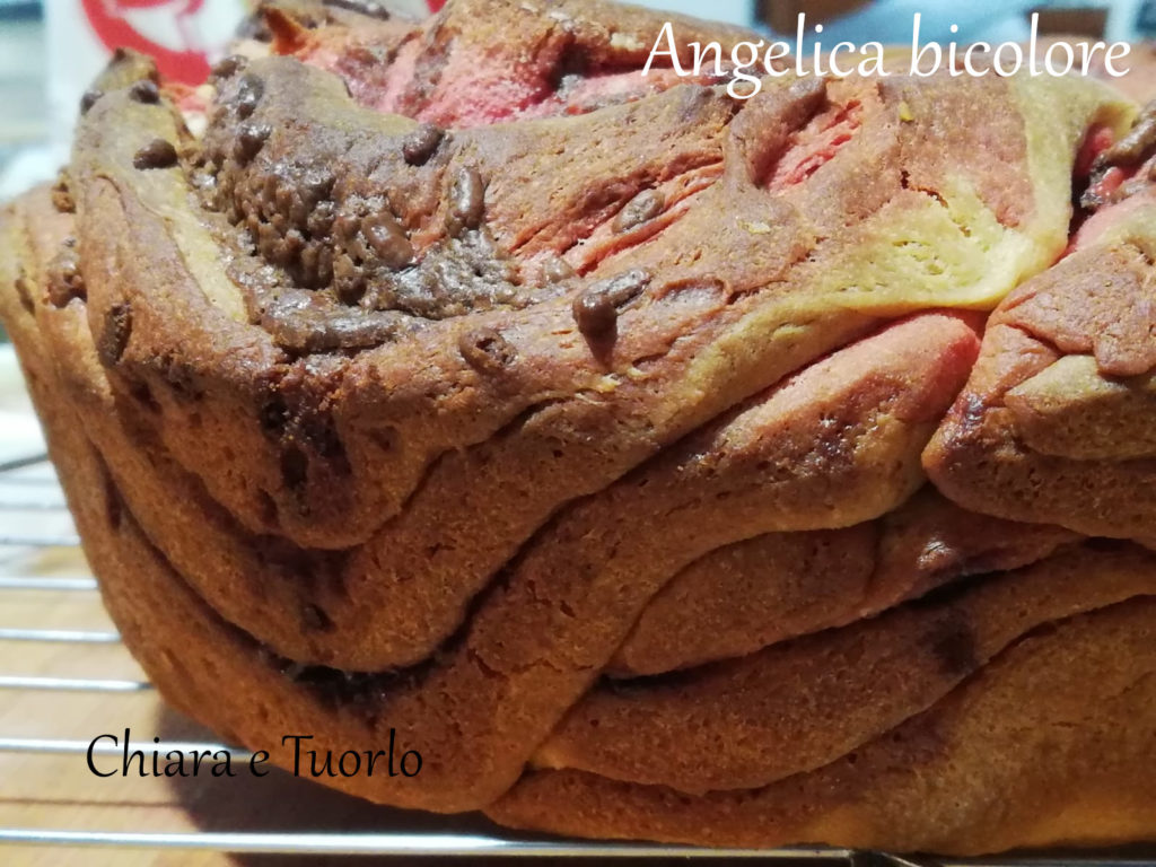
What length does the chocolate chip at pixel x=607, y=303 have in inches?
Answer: 0.4 in
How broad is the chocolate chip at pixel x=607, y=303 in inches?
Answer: 0.2 in
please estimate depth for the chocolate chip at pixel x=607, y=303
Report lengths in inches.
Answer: 8.0 in
